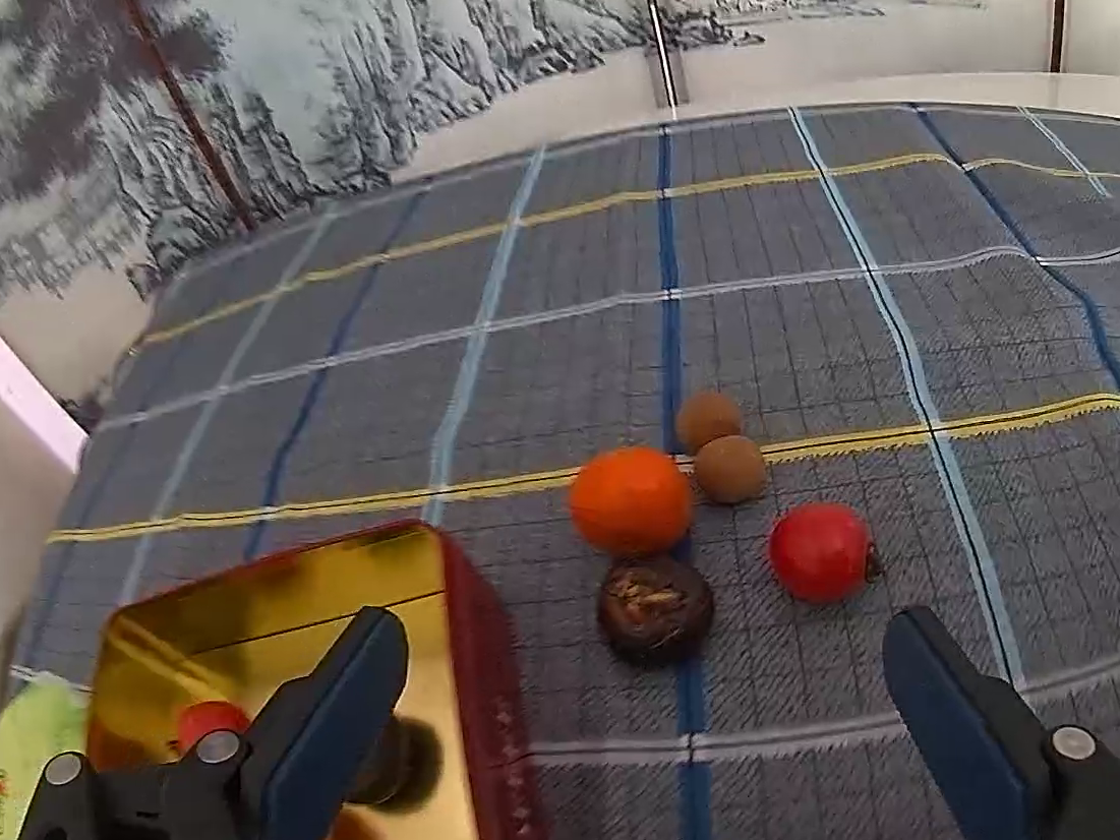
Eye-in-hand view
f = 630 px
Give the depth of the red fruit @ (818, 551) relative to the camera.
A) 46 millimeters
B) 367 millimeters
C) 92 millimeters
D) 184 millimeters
D
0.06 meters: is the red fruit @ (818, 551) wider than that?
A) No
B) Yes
A
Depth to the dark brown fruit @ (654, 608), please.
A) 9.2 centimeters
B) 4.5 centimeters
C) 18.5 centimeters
C
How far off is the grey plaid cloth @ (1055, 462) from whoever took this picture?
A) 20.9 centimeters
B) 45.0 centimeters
A
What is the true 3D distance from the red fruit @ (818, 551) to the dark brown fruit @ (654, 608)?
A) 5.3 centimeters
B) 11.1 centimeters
A
